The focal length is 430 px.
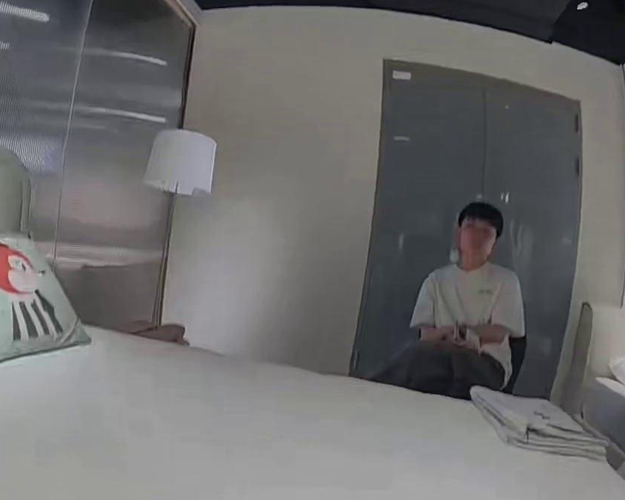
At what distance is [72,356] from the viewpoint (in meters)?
0.92

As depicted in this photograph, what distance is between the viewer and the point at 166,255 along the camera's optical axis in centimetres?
286.7

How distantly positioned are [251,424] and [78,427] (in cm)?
30.8

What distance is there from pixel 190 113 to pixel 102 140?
1057 mm

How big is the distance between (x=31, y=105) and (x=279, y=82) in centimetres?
180.8

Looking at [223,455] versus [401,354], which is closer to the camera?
[223,455]

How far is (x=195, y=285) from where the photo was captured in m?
2.86

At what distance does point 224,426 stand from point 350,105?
257.7 cm

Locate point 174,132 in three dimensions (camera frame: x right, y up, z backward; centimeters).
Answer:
(-68.0, 63.4, -210.9)

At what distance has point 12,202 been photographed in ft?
4.33

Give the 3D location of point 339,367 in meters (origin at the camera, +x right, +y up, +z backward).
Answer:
(0.190, -0.760, -2.749)

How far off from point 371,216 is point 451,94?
1.05 metres

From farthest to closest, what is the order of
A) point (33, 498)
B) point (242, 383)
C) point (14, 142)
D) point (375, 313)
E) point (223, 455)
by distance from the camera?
point (375, 313)
point (14, 142)
point (242, 383)
point (223, 455)
point (33, 498)

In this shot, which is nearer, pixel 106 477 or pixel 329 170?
pixel 106 477

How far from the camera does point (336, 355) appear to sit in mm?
2753

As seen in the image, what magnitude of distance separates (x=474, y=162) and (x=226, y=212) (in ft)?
5.58

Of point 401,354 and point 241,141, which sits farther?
point 241,141

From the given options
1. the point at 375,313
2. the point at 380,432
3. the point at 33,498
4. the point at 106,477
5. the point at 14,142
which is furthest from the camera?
the point at 375,313

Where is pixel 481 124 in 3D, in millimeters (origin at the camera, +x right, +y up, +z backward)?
(1167, 876, -2761)

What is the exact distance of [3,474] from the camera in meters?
0.36

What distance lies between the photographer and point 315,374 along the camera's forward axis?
1.18 meters

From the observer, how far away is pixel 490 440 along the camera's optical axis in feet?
2.76

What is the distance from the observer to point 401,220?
278.1 cm
